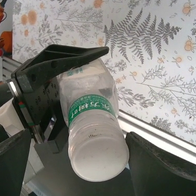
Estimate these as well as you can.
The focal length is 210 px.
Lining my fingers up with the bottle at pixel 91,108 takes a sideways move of 11 millimetres right.
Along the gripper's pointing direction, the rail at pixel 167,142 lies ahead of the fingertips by 132 millimetres.
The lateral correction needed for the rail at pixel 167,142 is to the right.
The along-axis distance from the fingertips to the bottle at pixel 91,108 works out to 18 millimetres.
